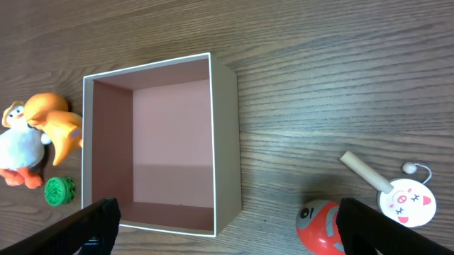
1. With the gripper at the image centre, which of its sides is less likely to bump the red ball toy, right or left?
left
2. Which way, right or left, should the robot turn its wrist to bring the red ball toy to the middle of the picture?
right
